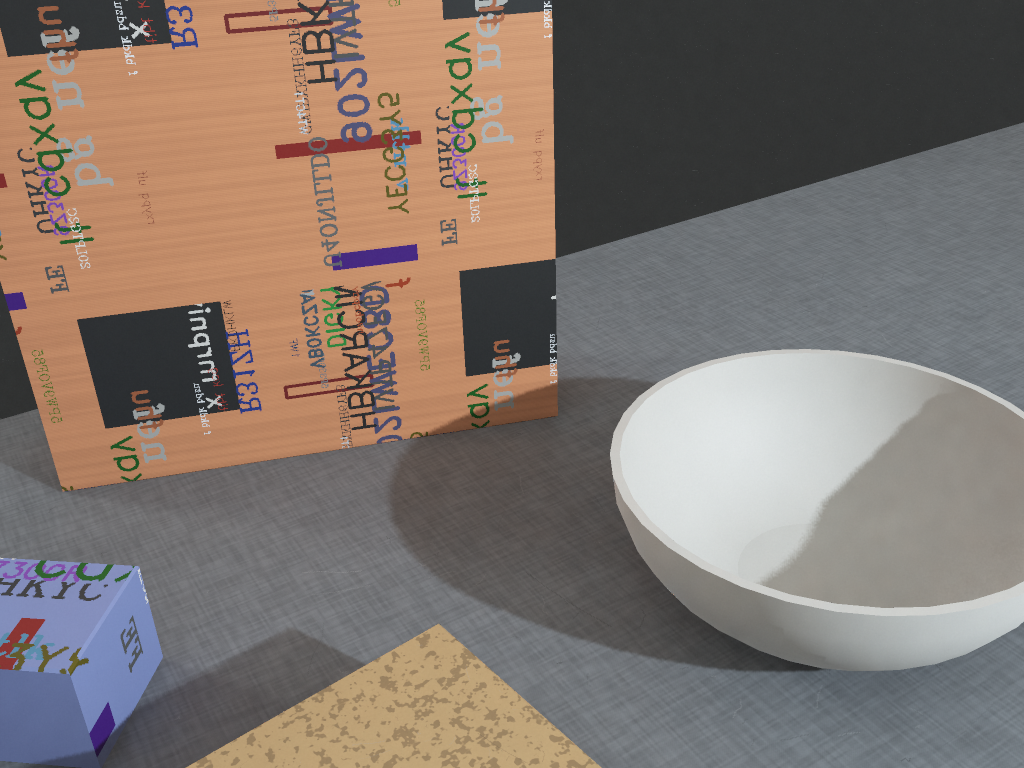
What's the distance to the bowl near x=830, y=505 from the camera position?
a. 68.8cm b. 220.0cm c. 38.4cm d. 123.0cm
c
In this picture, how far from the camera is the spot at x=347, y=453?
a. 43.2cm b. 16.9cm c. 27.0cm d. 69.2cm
a
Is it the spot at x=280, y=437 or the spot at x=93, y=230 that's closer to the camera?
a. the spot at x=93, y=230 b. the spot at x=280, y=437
a
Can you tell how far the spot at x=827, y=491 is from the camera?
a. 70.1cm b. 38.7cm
b
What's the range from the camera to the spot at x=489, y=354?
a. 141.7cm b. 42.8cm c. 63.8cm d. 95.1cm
b
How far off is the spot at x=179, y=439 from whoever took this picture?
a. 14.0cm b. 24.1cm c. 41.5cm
c
